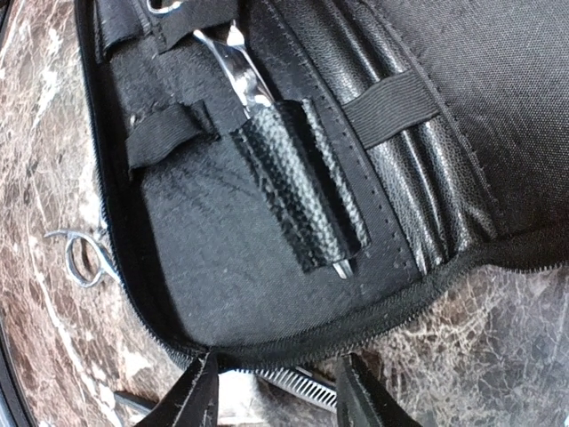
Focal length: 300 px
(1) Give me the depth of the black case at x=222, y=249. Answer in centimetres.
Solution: about 10 centimetres
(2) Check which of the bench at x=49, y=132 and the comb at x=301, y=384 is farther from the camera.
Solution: the bench
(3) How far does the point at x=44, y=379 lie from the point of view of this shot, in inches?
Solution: about 5 inches
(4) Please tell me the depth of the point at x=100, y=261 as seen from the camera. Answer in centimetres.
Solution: about 12 centimetres
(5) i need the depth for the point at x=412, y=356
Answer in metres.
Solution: about 0.10 metres
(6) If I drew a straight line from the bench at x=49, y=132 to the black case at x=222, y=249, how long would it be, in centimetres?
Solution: about 13 centimetres
